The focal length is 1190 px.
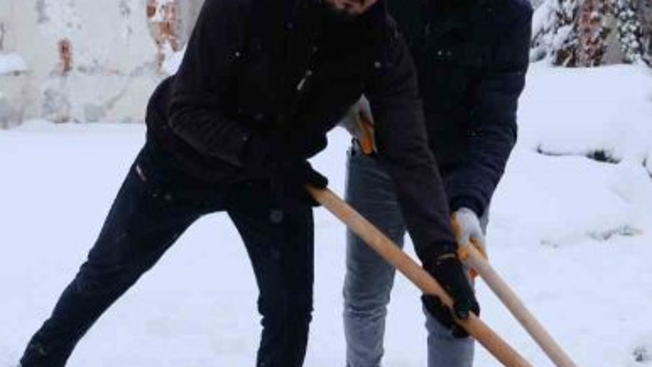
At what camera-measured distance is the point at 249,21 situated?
3.38 meters

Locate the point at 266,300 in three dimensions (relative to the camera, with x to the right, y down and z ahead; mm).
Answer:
(-182, 355, 3607)

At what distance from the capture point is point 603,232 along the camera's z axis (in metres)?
8.60

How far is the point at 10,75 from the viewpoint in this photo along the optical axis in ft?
35.1

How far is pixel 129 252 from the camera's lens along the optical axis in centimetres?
380

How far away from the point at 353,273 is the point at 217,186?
81 centimetres

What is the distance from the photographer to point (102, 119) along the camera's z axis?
1091 cm

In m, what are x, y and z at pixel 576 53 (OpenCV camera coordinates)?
(2.75, -1.43, 13.01)

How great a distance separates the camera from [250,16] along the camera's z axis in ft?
11.1

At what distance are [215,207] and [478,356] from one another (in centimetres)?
196

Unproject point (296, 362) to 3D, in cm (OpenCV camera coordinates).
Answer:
(-9, 54, 359)

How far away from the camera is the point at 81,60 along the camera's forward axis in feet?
35.4

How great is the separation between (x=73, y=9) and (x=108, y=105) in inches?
35.0

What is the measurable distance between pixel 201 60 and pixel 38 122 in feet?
25.3

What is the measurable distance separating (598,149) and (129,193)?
7.49 metres

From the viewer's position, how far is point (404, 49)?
3597mm

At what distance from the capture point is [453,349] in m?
3.82
